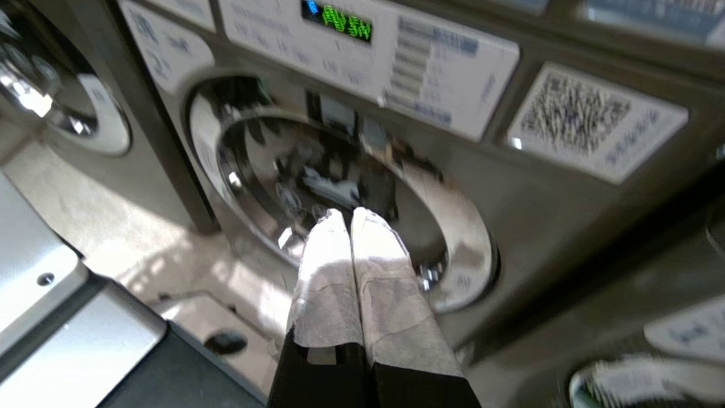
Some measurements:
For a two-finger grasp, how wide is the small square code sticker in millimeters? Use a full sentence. To fit around the small square code sticker, the fingers should spread 102 mm.
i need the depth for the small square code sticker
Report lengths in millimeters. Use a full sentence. In camera coordinates, the small square code sticker has a depth of 340 mm.
